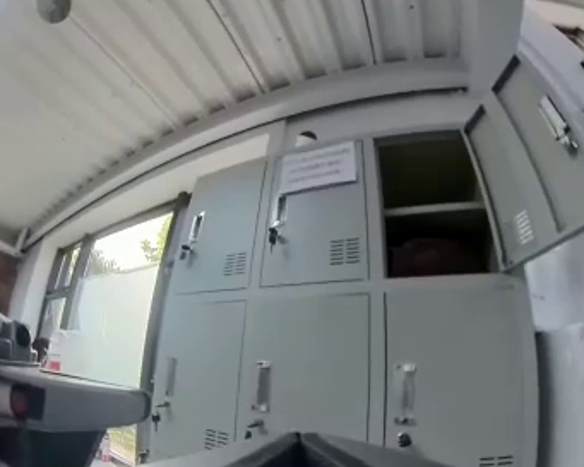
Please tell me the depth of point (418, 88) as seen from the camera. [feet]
The camera is 4.6 ft from point (418, 88).
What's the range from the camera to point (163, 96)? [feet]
I'd say 5.7 ft.
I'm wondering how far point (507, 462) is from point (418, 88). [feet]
approx 5.7 ft
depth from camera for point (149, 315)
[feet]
I'd say 5.3 ft.
